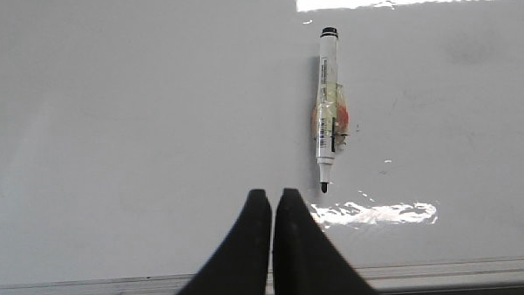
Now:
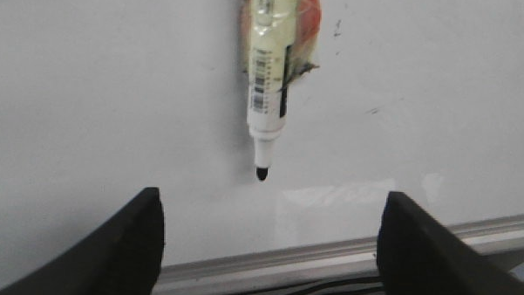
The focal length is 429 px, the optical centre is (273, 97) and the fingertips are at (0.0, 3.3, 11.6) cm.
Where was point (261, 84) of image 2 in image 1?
[322, 133]
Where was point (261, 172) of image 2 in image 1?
[323, 185]
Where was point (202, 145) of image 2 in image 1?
[292, 179]
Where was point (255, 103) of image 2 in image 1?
[320, 143]
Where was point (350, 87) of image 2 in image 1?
[368, 155]
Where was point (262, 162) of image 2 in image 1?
[324, 179]
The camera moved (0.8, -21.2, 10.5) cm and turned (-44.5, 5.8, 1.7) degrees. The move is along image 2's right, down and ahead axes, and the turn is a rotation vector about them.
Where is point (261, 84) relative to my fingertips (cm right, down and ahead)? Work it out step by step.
Match in image 1: (322, 133)
Lens distortion: small
Without the rotation = (322, 133) rotated by (44.5, -5.8, -1.7) degrees = (279, -260)
Parallax in y = -260 − 84 = -344 px
Pixels from centre = -260 − 97 = -357 px
Depth = (focal length × move down − pixels from centre × move ahead) ÷ parallax = (429 × (-21.2) − (-357) × 10.5) ÷ (-344) = (-9094.8 − (-3748.5)) ÷ (-344) = -5346.3 ÷ (-344) = 15.5 cm
Right of the camera = (x − centre x) × depth ÷ focal length = (261 − 273) × 15.5 ÷ 429 = -0.4 cm
Down from the camera = (y − centre y) × depth ÷ focal length = (84 − 97) × 15.5 ÷ 429 = -0.5 cm
Offset = (right, down, depth) − fingertips = (-0.4, -0.5, 15.5) − (0.0, 3.3, 11.6) = (-0.4, -3.8, 3.9) cm
Is that point where the fingertips would close? no
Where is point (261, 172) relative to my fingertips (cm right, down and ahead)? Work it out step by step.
Match in image 1: (323, 185)
Lens distortion: small
Without the rotation = (323, 185) rotated by (44.5, -5.8, -1.7) degrees = (279, -181)
Parallax in y = -181 − 172 = -353 px
Pixels from centre = -181 − 97 = -278 px
Depth = (focal length × move down − pixels from centre × move ahead) ÷ parallax = (429 × (-21.2) − (-278) × 10.5) ÷ (-353) = (-9094.8 − (-2919)) ÷ (-353) = -6175.8 ÷ (-353) = 17.5 cm
Right of the camera = (x − centre x) × depth ÷ focal length = (261 − 273) × 17.5 ÷ 429 = -0.5 cm
Down from the camera = (y − centre y) × depth ÷ focal length = (172 − 97) × 17.5 ÷ 429 = 3.1 cm
Offset = (right, down, depth) − fingertips = (-0.5, 3.1, 17.5) − (0.0, 3.3, 11.6) = (-0.5, -0.2, 5.9) cm
Is that point where the fingertips would close? no
